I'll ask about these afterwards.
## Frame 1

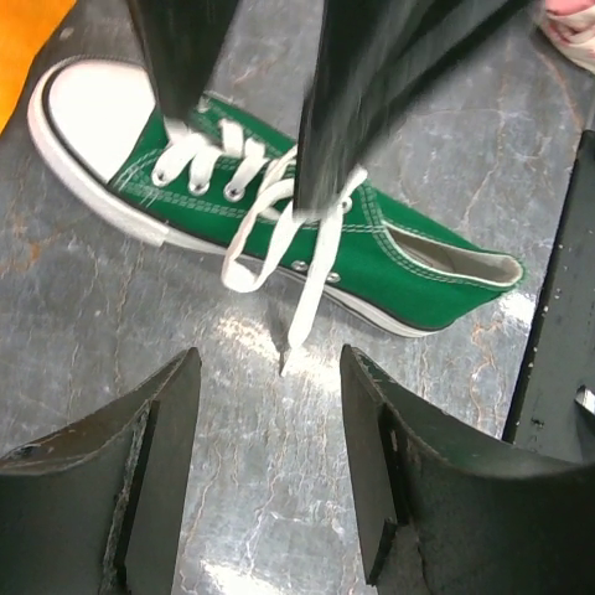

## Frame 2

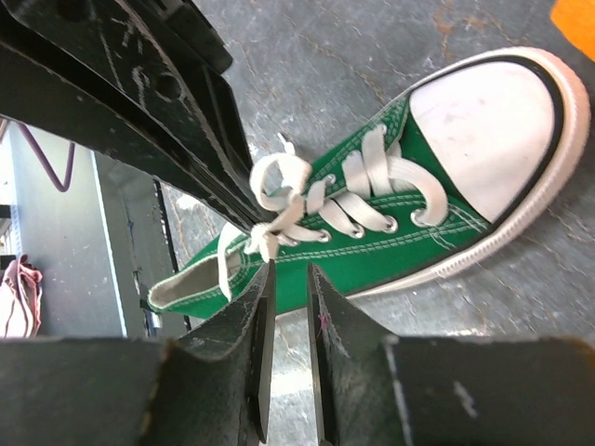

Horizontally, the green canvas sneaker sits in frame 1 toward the left.
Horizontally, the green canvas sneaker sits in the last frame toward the right.
